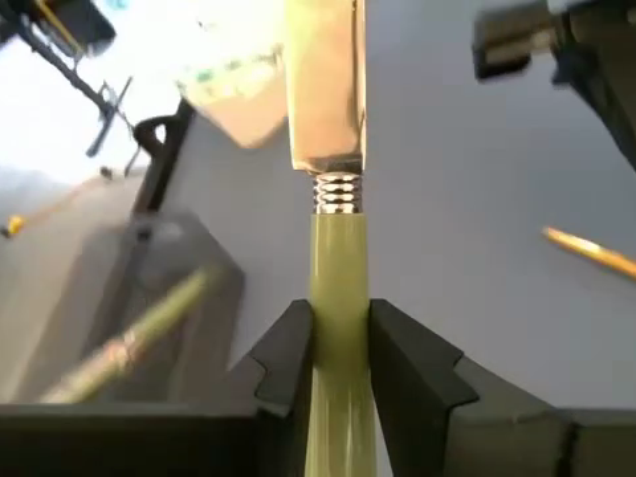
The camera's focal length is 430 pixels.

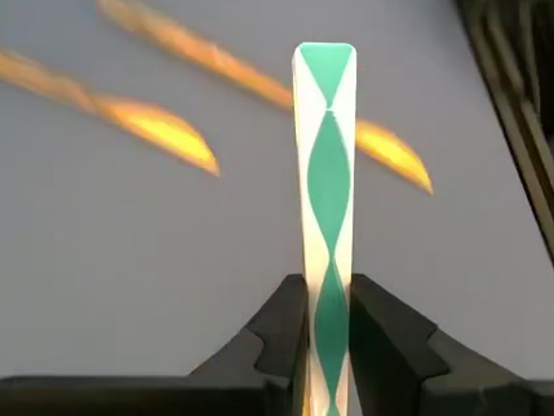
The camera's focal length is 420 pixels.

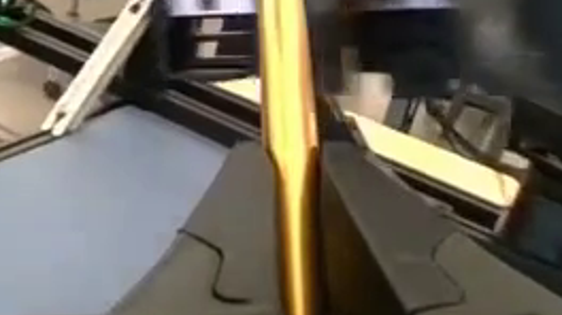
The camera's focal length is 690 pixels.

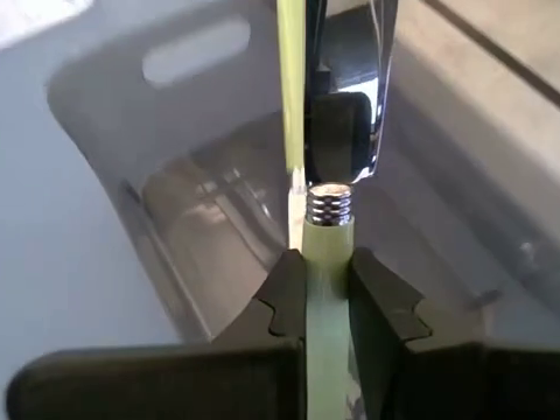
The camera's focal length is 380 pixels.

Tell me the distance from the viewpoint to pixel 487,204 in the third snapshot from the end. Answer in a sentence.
Looking through the camera, pixel 487,204 in the third snapshot from the end is about 0.219 m away.
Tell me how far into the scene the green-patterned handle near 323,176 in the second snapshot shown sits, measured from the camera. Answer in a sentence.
Measured from the camera, the green-patterned handle near 323,176 in the second snapshot shown is 0.091 m away.
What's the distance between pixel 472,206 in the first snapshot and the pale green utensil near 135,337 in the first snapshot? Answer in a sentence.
The actual distance between pixel 472,206 in the first snapshot and the pale green utensil near 135,337 in the first snapshot is close to 0.280 m.
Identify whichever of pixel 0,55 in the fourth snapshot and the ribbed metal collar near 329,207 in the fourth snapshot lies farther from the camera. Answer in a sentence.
Comparing how far pixel 0,55 in the fourth snapshot and the ribbed metal collar near 329,207 in the fourth snapshot are from the camera, the farther is pixel 0,55 in the fourth snapshot.
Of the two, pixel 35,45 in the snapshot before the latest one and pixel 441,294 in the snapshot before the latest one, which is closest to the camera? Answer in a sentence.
Out of pixel 35,45 in the snapshot before the latest one and pixel 441,294 in the snapshot before the latest one, closest to the camera is pixel 441,294 in the snapshot before the latest one.
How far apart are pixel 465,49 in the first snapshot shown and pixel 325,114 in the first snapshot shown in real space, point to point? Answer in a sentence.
The 3D distance between pixel 465,49 in the first snapshot shown and pixel 325,114 in the first snapshot shown comes to 0.370 m.
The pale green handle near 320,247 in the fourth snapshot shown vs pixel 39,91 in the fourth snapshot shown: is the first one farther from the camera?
No
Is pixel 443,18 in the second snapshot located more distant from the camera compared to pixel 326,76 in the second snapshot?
Yes
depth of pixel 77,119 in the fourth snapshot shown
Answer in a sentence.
From the look of it, pixel 77,119 in the fourth snapshot shown is 0.238 m from the camera.
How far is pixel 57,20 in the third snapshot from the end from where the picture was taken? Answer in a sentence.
The estimated depth of pixel 57,20 in the third snapshot from the end from the camera is 0.247 m.
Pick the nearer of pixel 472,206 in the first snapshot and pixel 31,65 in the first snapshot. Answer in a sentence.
In the comparison between pixel 472,206 in the first snapshot and pixel 31,65 in the first snapshot, the closer to the camera is pixel 472,206 in the first snapshot.
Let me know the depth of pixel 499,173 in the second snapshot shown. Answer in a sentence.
Pixel 499,173 in the second snapshot shown appears at a camera distance of 0.224 m.
